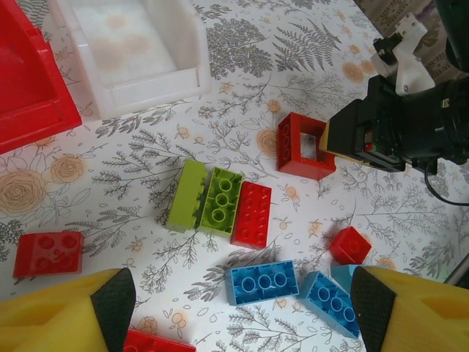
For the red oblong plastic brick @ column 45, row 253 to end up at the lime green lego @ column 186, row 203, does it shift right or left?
right

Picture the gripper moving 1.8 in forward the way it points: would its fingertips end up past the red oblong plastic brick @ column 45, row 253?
no

